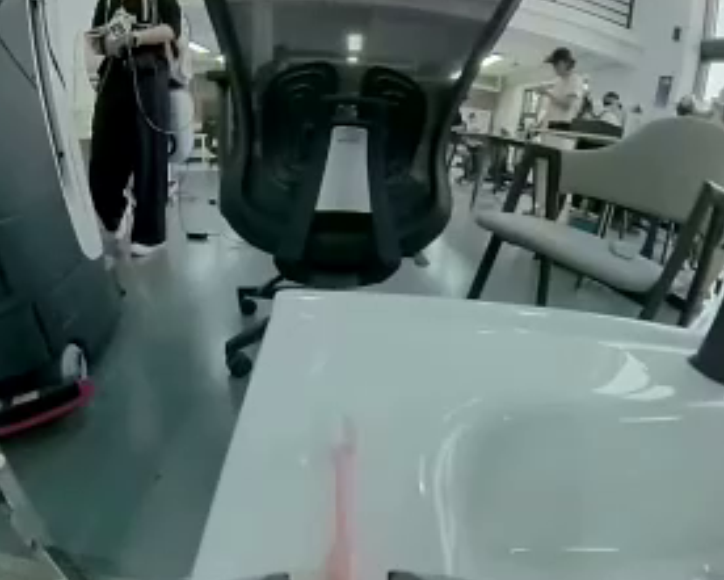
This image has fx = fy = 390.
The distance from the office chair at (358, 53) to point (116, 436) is 888 millimetres.
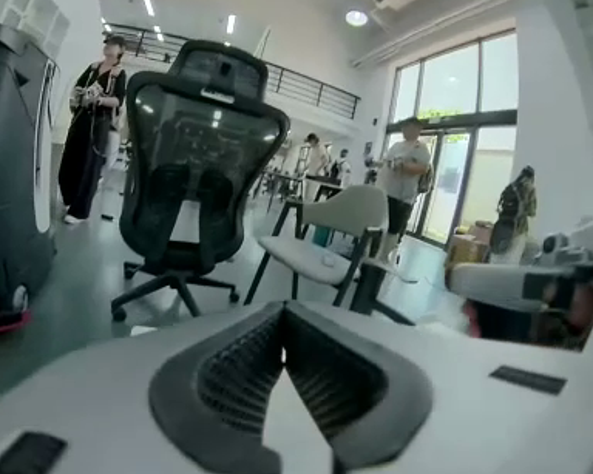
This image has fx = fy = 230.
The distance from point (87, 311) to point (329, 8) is 7836 millimetres.
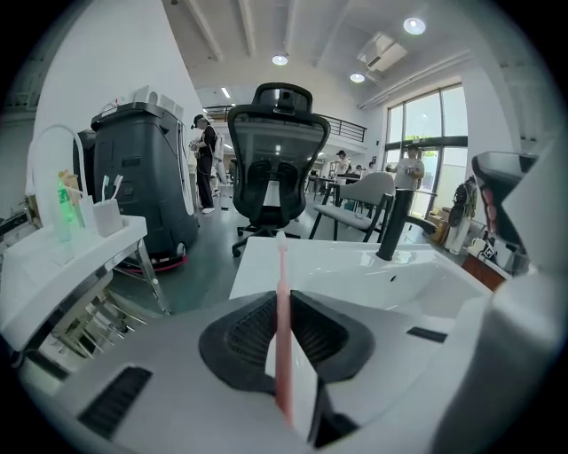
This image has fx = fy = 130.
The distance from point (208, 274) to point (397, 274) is 944 millimetres.
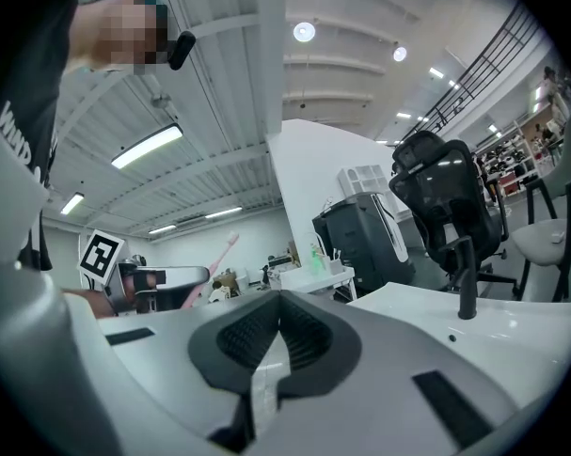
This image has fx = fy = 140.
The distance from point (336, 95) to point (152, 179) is 6951 millimetres.
